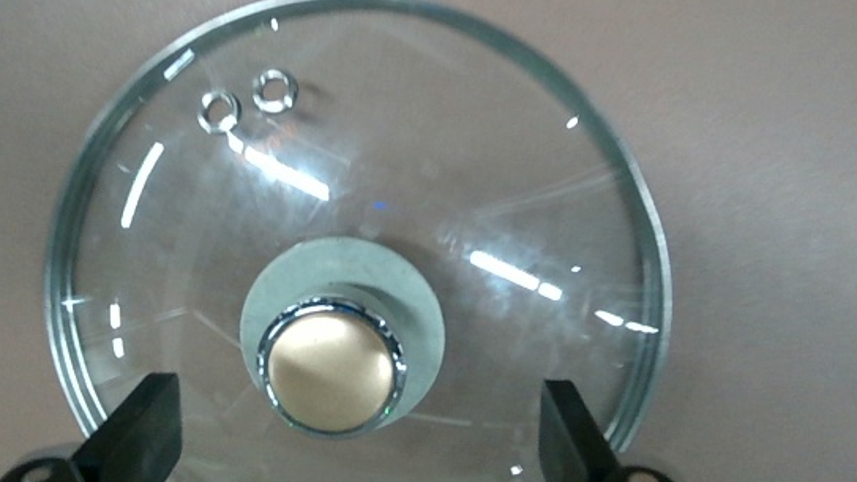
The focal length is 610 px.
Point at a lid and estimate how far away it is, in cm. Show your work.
Pixel: (348, 212)
Opposite edges: (48, 272), (666, 272)
Span in the image = 666 − 48 = 618 px
True span ≈ 24.2 cm
Distance from the camera = focal length × true span / span in the image = 610 × 24.2 / 618 = 23.9 cm
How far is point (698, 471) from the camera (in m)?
0.248
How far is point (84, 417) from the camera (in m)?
0.248
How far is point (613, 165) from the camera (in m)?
0.230
